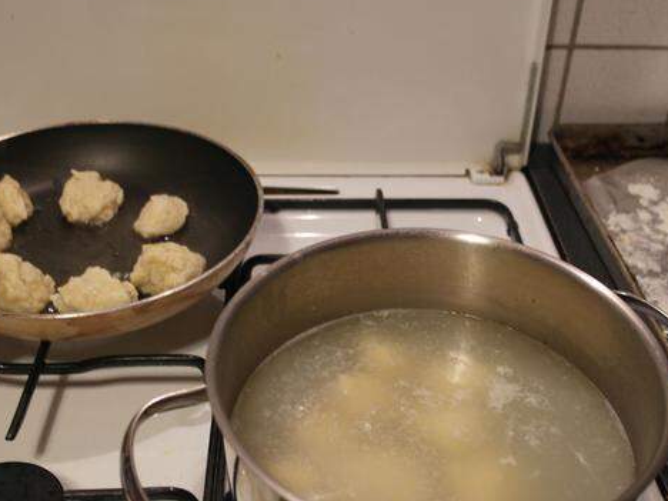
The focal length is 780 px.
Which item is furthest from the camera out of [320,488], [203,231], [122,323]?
[203,231]

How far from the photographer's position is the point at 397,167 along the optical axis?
0.98m

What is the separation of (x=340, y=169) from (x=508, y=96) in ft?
0.73

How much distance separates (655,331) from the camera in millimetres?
663

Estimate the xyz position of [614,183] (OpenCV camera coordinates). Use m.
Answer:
(0.34, -0.08, 0.94)

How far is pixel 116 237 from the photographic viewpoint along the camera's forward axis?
2.72 feet

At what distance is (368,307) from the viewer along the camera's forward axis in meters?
0.71

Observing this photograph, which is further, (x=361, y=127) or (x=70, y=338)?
(x=361, y=127)

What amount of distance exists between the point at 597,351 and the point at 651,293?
7.7 inches

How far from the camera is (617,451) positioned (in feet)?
1.94

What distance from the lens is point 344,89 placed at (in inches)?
36.7

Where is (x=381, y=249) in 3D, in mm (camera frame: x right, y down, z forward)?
(41, -1, 666)

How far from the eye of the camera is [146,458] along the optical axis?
0.62 metres

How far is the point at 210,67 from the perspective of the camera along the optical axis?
3.00 ft

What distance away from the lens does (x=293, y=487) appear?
551 mm

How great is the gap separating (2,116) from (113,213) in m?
0.23

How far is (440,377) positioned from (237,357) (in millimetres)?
174

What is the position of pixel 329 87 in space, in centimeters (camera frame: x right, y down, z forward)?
(-1, -19, 93)

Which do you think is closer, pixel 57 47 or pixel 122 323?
pixel 122 323

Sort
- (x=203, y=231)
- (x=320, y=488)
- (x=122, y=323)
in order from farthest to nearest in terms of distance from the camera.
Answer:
1. (x=203, y=231)
2. (x=122, y=323)
3. (x=320, y=488)

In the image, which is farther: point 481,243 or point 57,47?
point 57,47

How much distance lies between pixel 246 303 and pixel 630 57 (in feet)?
2.03

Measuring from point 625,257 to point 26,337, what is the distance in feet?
1.97
